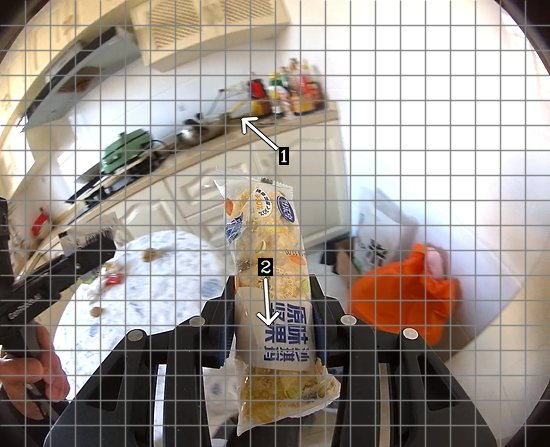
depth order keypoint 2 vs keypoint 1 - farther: keypoint 1
